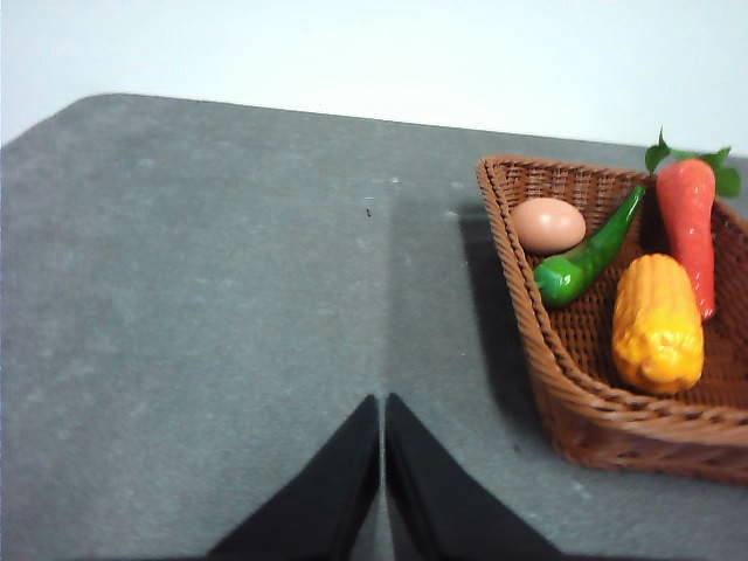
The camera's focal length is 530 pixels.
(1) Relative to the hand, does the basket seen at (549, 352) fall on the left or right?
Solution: Right, no doubt.
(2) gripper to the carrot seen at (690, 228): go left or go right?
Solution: Pretty sure it's right.
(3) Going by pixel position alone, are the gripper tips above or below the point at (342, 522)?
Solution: In the image, the gripper tips are above the point at (342, 522).
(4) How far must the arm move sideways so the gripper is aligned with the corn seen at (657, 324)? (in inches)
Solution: For the corn seen at (657, 324): 5.5 in right.
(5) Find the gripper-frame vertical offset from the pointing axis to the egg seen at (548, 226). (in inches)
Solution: The TCP, moving up or down in the gripper frame to center on the egg seen at (548, 226), needs to go 1.2 in down.
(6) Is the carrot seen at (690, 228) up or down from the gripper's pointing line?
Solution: In the gripper frame, the vertical direction toward the carrot seen at (690, 228) is down.
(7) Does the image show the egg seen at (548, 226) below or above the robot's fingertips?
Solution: In the image, the egg seen at (548, 226) is above the robot's fingertips.
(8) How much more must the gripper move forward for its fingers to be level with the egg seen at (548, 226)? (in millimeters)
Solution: 285 mm or so.
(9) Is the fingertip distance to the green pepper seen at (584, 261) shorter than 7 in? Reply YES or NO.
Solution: NO
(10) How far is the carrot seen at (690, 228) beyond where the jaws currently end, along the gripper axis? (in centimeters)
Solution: Estimated 27.7 cm.
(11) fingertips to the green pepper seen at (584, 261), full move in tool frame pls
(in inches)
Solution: You'd move 5.4 in right, 1.7 in down and 9.4 in forward.
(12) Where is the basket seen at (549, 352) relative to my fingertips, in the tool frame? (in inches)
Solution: Using the gripper's own axes, the move from the fingertips to the basket seen at (549, 352) is 2.9 in right, 1.6 in down and 4.2 in forward.
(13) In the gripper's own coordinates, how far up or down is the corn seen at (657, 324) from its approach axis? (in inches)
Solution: In the gripper's own frame, the vertical correction needed to align with the corn seen at (657, 324) is 1.8 in down.
